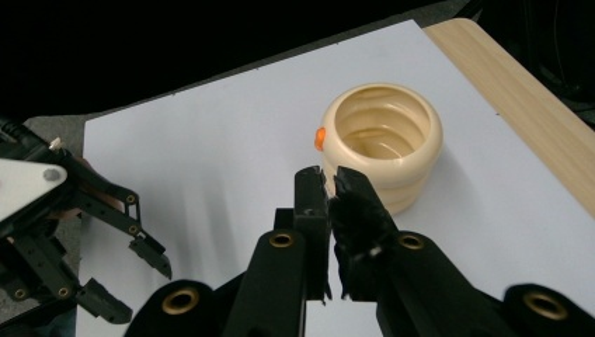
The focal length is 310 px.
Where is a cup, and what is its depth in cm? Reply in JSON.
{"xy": [379, 132], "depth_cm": 32.8}
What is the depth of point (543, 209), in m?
0.30
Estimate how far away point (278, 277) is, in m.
0.06
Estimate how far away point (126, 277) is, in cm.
31.7
